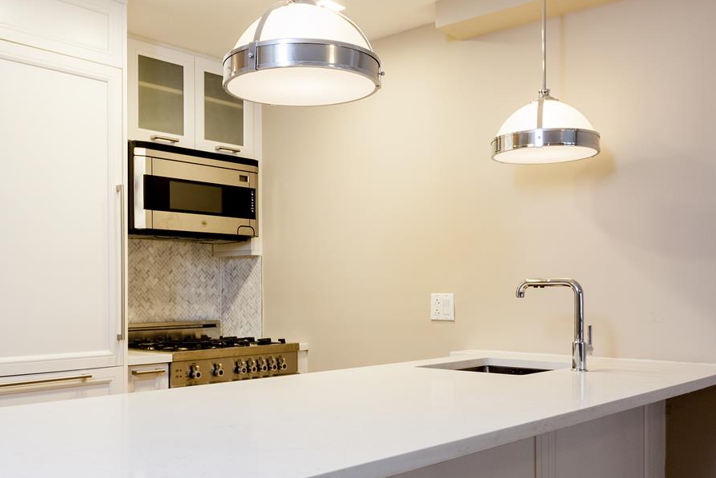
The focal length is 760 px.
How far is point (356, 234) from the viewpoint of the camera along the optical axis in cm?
371

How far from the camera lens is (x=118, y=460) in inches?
44.4

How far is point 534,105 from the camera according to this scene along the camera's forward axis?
2649 mm

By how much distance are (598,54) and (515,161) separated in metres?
0.59

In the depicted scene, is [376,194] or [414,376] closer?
[414,376]

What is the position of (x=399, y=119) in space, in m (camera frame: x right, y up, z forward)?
(0.18, 0.54, 3.58)

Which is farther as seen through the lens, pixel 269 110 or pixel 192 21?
pixel 269 110

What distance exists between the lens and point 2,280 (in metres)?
2.70

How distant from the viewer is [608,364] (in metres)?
2.72

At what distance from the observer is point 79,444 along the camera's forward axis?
124 cm

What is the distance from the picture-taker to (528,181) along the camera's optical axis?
10.4 ft

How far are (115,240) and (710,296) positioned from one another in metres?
2.25

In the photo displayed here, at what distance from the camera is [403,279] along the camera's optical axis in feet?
11.6

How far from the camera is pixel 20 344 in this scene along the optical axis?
2731 millimetres

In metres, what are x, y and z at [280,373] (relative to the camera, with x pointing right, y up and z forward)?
(-0.38, -0.66, 3.69)

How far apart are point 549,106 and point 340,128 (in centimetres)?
138

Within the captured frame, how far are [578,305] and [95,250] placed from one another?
1.85m

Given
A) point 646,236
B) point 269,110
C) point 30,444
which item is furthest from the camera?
point 269,110

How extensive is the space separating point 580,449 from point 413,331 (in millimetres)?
1391

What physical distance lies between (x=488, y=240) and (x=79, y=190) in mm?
1684

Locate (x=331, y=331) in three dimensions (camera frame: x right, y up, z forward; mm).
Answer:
(-137, -465, 3792)

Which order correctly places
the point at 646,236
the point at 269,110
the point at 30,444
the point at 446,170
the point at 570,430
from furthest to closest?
the point at 269,110, the point at 446,170, the point at 646,236, the point at 570,430, the point at 30,444
